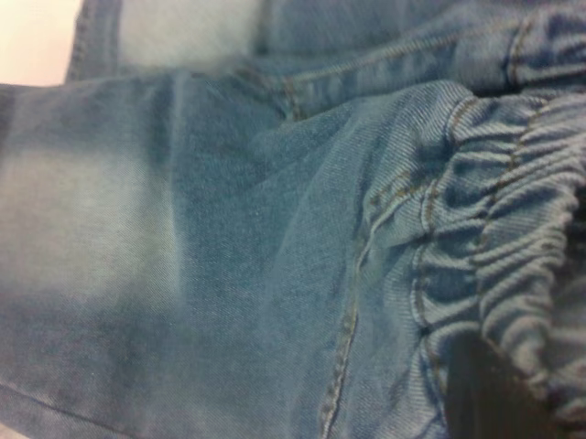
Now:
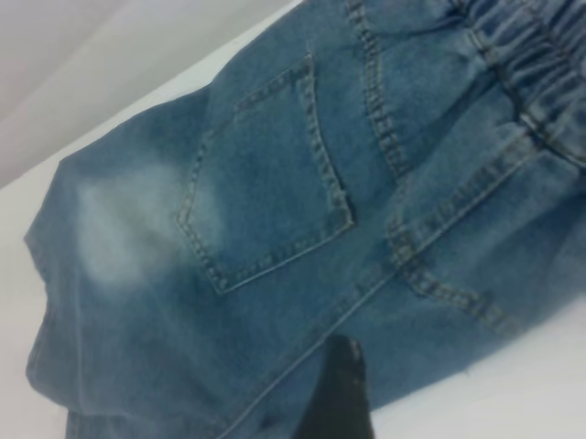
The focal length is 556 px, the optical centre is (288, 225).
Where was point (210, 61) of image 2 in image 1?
out of view
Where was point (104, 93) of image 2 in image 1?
out of view
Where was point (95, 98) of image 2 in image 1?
out of view
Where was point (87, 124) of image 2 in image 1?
out of view
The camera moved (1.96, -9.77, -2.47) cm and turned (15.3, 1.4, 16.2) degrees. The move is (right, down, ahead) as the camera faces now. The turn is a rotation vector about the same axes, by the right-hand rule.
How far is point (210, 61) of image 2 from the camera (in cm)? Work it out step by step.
Same point in image 1: out of view, so can't triangulate
Depth by eye ≈ 43.1 cm
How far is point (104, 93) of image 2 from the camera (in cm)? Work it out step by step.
Same point in image 1: out of view, so can't triangulate
Depth by eye ≈ 55.4 cm
